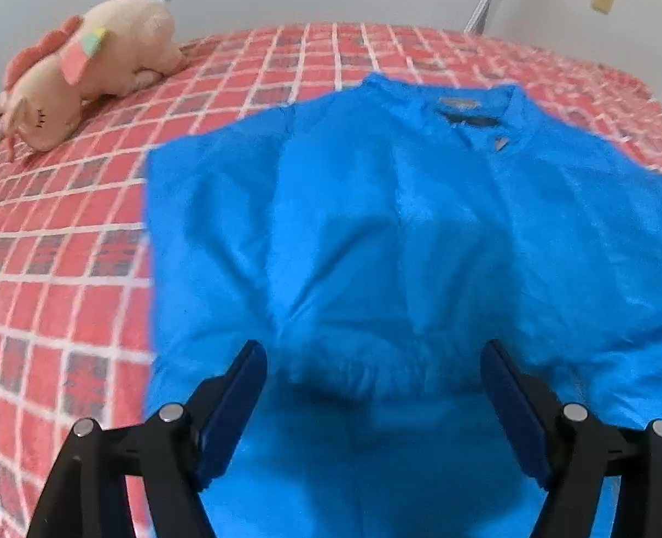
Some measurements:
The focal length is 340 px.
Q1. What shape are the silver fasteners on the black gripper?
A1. They are round.

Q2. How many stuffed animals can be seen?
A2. Just one.

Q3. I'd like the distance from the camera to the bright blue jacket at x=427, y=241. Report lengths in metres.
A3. 0.158

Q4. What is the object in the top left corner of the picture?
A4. It is a pale pink plush toy with a darker pink mane and a colorful wing.

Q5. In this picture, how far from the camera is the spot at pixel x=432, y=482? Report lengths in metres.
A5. 0.116

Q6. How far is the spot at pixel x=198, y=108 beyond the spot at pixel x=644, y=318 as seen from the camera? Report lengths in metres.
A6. 0.186

